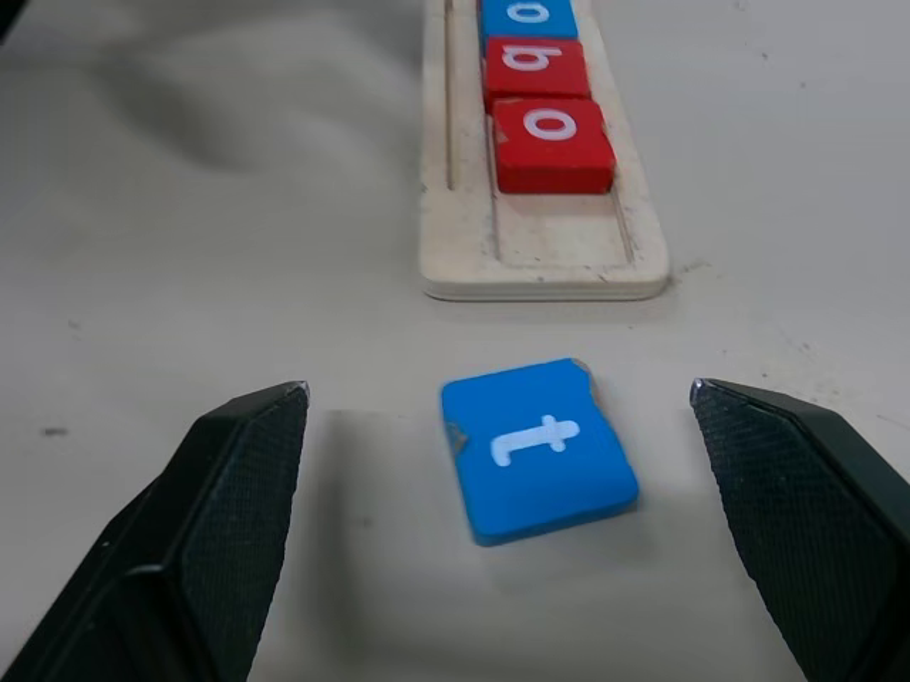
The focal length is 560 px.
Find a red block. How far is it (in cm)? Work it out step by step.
Position in the image: (550, 142)
Edge pixels: (495, 147), (610, 147)
Span in pixels = 610 − 495 = 115 px
Physical span ≈ 3.0 cm
Depth = focal length × physical span ÷ span in pixels = 560 × 3.0 ÷ 115 = 14.6 cm
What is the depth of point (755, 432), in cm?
8.2
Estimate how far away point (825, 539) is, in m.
0.067
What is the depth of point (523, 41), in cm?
17.8
